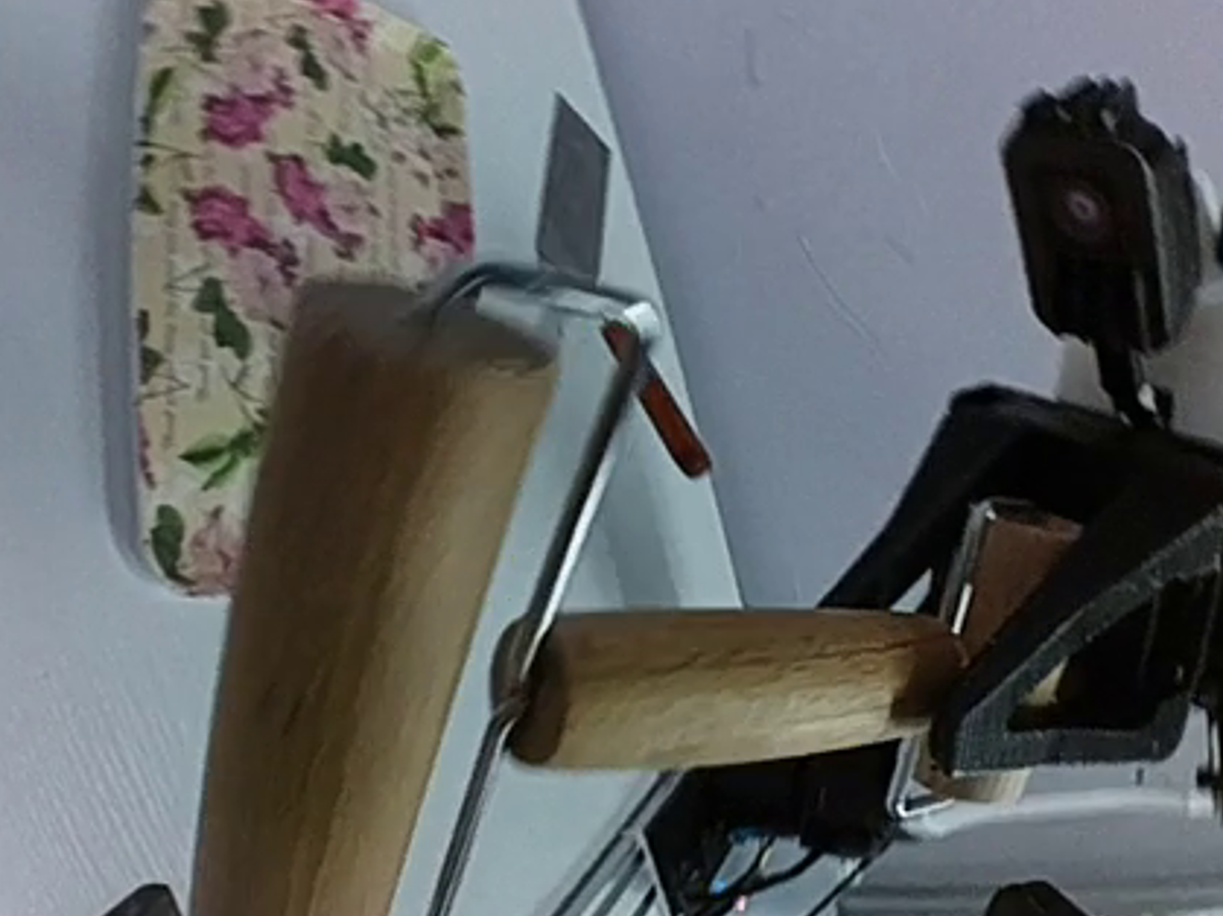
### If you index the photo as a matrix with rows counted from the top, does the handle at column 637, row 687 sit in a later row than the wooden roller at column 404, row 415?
yes

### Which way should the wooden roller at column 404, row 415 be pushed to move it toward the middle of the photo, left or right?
right

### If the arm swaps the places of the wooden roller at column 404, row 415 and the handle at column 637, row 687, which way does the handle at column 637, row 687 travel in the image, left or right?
left

